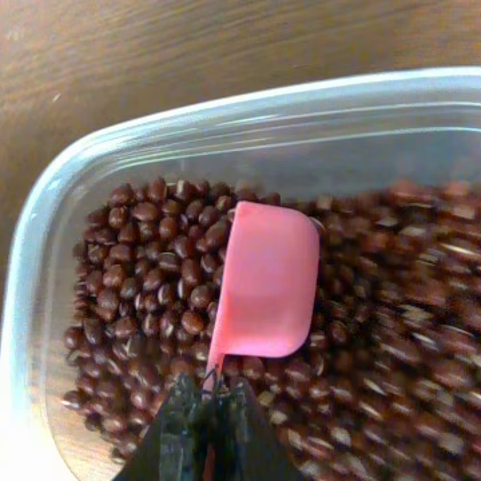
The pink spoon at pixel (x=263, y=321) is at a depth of 0.11 m.
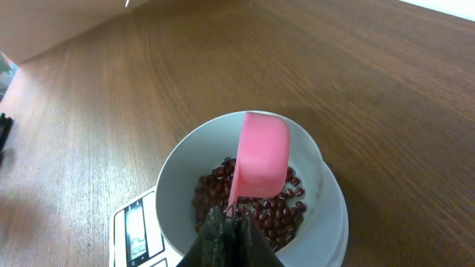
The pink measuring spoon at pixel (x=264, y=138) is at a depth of 0.12 m.
